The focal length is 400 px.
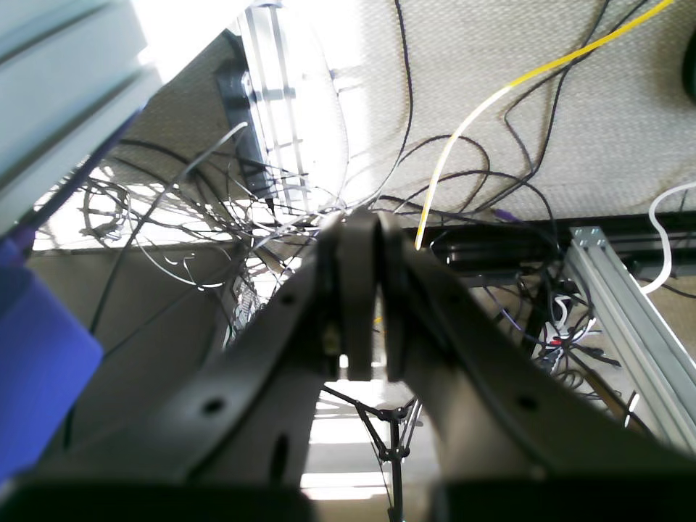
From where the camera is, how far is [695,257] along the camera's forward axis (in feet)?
2.437

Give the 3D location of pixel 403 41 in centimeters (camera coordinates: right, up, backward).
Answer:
(7.6, 29.7, -53.4)

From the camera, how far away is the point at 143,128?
652 millimetres

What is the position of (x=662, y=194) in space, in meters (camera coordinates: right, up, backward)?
(0.574, 0.121, -0.688)

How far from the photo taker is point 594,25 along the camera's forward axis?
51.3 cm

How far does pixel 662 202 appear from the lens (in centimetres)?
69.9

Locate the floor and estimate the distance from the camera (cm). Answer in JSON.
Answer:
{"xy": [596, 108], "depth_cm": 58.9}

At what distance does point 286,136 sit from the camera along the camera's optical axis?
1.972 ft

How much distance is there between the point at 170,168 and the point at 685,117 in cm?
84.8

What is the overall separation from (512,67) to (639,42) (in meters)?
0.176

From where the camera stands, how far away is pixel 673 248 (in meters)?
0.729

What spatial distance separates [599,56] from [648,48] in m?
0.068

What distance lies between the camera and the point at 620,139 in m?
0.622

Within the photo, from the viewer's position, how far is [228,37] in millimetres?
539

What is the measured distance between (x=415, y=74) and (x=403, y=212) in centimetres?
22.9
